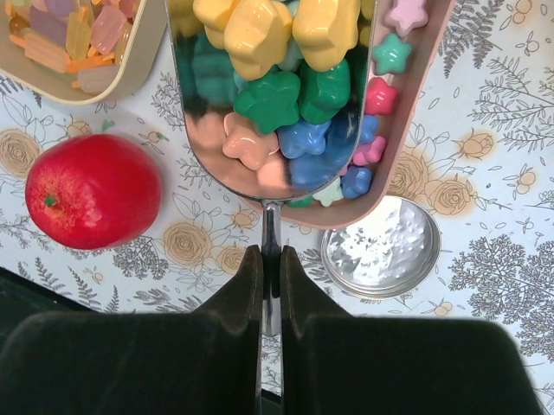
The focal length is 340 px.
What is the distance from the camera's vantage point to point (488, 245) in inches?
10.05

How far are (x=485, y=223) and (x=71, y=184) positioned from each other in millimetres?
278

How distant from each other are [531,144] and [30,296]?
0.43 m

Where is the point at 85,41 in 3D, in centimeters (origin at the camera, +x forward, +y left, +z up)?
(20.6, 11.7, 10.4)

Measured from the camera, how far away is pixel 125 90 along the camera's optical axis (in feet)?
0.70

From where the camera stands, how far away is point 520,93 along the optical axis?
217 mm

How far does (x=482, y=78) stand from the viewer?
0.22 metres

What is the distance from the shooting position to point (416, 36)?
0.20 metres

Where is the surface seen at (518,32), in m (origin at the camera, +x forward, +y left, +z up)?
(0.205, -0.147, 0.109)

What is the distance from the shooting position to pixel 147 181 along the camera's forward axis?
0.22 meters

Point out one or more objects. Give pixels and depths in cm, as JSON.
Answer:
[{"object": "metal scoop", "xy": [271, 226], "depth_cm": 12.5}]

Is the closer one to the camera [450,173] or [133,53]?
[133,53]

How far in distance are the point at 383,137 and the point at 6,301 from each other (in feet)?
1.21

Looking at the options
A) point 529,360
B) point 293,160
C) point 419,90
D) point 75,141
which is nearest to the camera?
point 293,160

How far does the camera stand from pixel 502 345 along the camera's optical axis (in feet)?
0.11

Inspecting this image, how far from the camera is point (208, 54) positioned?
0.360 ft

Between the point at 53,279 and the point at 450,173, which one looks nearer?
the point at 450,173

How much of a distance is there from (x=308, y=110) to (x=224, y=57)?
33 mm
